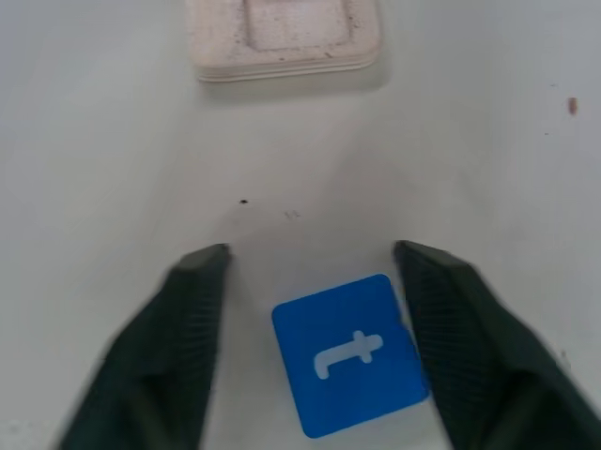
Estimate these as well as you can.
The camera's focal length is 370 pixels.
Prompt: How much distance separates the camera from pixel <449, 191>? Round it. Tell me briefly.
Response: Along the camera's viewing axis, pixel <449, 191> is 0.11 m out.

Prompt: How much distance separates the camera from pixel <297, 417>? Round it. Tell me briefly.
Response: Along the camera's viewing axis, pixel <297, 417> is 0.10 m out.

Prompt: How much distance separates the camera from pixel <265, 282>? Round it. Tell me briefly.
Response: Along the camera's viewing axis, pixel <265, 282> is 0.10 m out.

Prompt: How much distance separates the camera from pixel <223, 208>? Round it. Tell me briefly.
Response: Along the camera's viewing axis, pixel <223, 208> is 0.11 m out.

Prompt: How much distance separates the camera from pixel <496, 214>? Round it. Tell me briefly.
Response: Along the camera's viewing axis, pixel <496, 214> is 0.11 m out.

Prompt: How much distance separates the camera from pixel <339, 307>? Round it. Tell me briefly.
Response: Along the camera's viewing axis, pixel <339, 307> is 0.09 m out.

